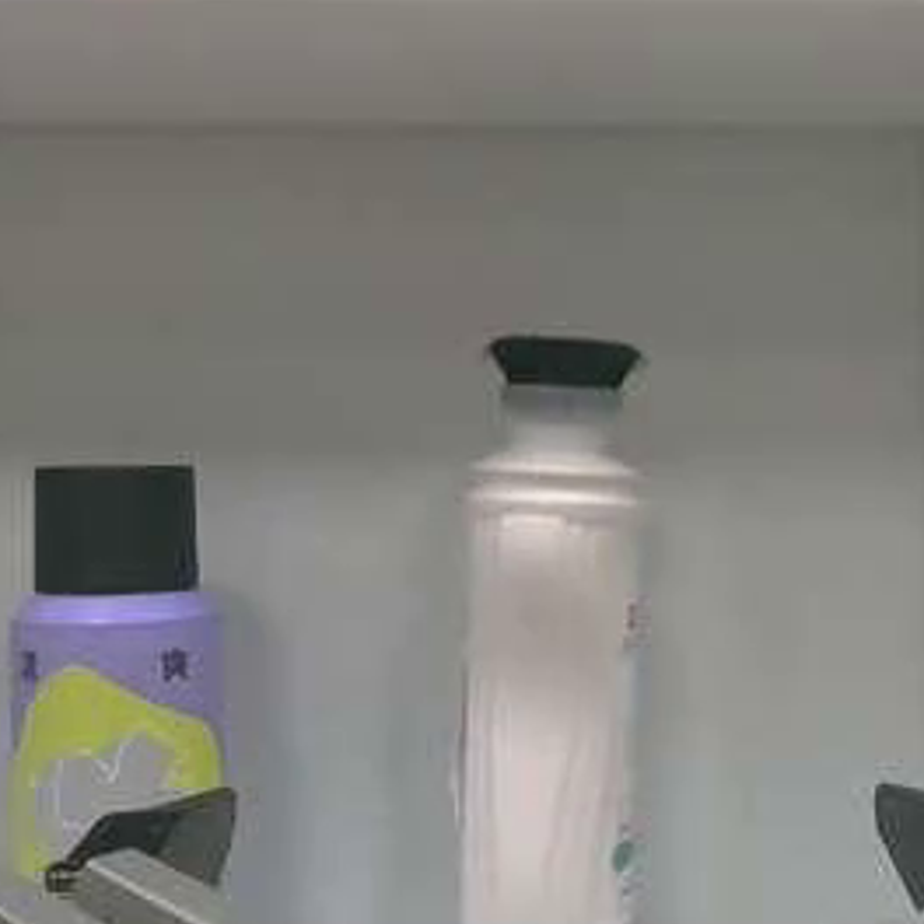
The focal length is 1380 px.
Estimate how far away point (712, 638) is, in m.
0.347
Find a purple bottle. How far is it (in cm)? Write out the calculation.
Pixel: (113, 652)
Endpoints: (12, 670), (218, 670)
Size in the image = 218 - 12 = 206 px
Actual size ~ 4.1 cm
Distance = focal length * actual size / size in the image = 1380 * 4.1 / 206 = 27.5 cm
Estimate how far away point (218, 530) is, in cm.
34.5
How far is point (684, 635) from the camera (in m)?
0.347
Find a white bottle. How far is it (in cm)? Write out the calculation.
Pixel: (547, 855)
Endpoints: (469, 632), (637, 635)
Size in the image = sqrt((637 - 469)**2 + (635 - 632)**2) = 168 px
Actual size ~ 3.5 cm
Distance = focal length * actual size / size in the image = 1380 * 3.5 / 168 = 28.8 cm
